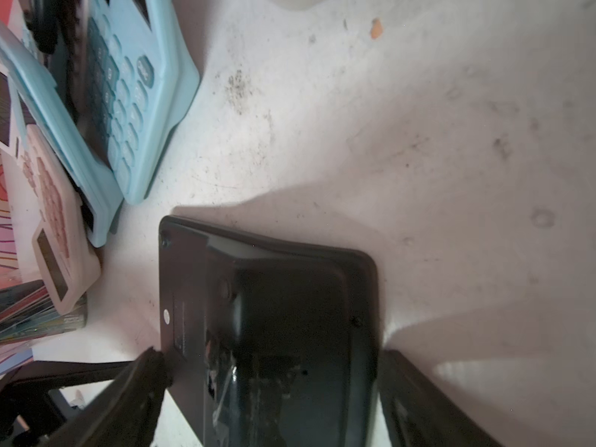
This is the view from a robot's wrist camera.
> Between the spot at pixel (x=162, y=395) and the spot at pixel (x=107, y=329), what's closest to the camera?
spot at pixel (x=162, y=395)
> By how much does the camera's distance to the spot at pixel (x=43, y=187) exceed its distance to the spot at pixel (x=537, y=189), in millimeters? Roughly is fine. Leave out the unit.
134
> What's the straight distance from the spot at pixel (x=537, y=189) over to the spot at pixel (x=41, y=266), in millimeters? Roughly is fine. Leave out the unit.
409
